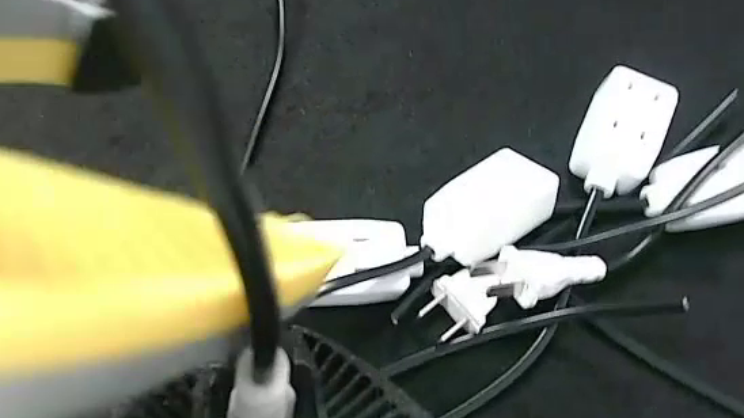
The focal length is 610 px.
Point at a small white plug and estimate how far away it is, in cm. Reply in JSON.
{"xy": [460, 292], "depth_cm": 23.0}
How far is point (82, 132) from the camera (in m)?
0.26
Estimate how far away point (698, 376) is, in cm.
23.6
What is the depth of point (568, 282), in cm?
22.8
